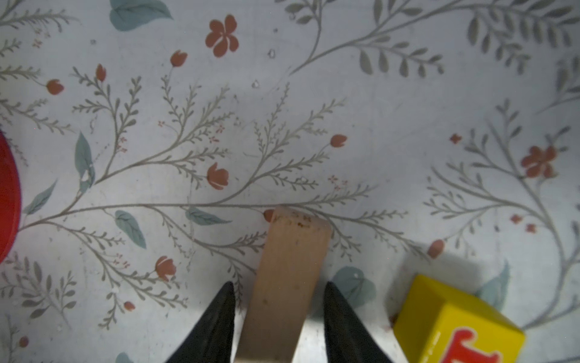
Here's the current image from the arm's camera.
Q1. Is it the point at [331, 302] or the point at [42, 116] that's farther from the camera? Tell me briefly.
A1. I think the point at [42, 116].

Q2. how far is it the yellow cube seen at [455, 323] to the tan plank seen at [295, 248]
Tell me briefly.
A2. Roughly 6.1 cm.

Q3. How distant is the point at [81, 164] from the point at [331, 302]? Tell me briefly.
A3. That's roughly 13.9 cm.

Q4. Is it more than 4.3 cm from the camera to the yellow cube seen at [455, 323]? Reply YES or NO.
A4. YES

